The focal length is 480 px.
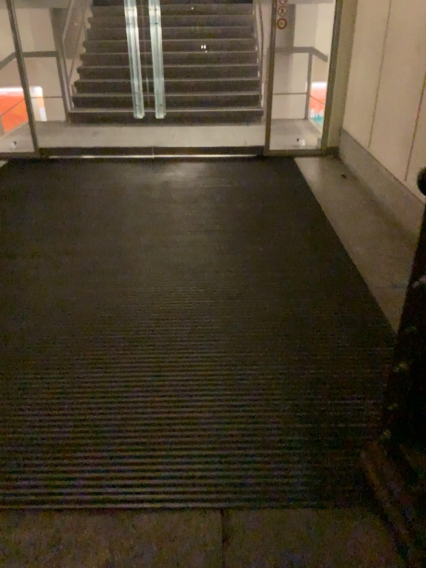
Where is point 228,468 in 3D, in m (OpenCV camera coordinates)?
(0.06, 0.68, 1.70)

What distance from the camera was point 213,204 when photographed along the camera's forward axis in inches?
157

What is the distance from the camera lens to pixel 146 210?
12.8ft

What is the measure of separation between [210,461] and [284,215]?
95.1 inches

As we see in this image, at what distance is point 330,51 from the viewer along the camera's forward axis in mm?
4805

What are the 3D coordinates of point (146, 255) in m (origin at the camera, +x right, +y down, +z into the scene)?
(-0.44, -0.15, 3.20)

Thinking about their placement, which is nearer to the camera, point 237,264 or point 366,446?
point 366,446

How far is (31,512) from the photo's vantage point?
1.55 metres

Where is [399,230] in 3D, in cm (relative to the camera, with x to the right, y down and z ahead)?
(136, -34, 346)

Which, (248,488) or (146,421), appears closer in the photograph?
(248,488)

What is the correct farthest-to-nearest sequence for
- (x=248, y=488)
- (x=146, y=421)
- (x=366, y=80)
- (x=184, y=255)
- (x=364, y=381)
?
(x=366, y=80) > (x=184, y=255) > (x=364, y=381) > (x=146, y=421) > (x=248, y=488)

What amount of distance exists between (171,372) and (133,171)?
317 cm

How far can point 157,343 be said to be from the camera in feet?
7.69

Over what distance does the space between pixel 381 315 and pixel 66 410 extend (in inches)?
64.9

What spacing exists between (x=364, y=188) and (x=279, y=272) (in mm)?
1763

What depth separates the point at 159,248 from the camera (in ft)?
10.8

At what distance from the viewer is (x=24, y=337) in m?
2.41

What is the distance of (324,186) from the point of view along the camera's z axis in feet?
14.3

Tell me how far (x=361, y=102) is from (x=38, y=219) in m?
2.97

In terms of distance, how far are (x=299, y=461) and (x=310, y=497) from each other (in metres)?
0.15

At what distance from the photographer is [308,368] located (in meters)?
2.17

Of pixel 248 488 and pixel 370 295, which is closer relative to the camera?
pixel 248 488

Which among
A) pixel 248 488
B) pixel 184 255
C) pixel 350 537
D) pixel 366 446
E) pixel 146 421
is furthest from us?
pixel 184 255
